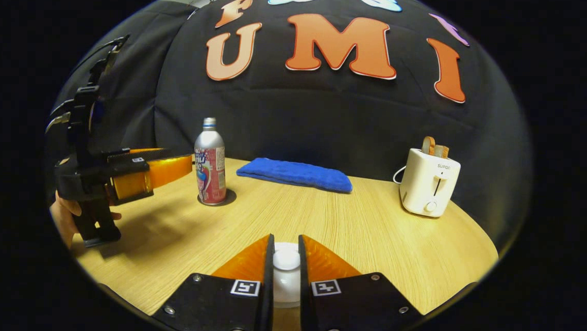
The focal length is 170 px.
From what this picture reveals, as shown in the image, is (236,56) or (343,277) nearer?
(343,277)

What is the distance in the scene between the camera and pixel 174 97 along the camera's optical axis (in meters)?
0.648

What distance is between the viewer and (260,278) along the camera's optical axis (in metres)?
0.079

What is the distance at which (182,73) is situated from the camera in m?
0.581

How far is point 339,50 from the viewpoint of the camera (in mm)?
398

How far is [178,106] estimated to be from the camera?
0.665 meters

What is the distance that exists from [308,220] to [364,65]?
0.525 metres

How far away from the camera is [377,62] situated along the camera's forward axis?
371 mm

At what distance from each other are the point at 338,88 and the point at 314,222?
448 mm

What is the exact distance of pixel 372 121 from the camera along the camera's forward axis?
1.527ft

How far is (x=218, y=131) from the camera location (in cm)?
65.3

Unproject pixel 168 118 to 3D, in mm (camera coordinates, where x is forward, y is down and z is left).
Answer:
(694, -305, 699)

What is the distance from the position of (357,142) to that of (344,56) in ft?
1.084

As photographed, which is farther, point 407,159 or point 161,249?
point 407,159

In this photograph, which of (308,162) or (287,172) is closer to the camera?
(287,172)

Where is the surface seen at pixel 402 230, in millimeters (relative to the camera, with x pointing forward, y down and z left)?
(260, 148, -226)

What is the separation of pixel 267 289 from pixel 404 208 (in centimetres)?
41.8

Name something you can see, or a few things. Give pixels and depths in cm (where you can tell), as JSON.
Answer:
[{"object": "white toaster", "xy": [428, 188]}, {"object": "blue cloth", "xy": [295, 174], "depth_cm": 49.2}, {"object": "white teacup lid", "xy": [287, 260], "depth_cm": 10.7}, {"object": "wooden table", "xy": [365, 235], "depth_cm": 26.0}, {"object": "bottle", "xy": [209, 162], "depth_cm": 28.5}]
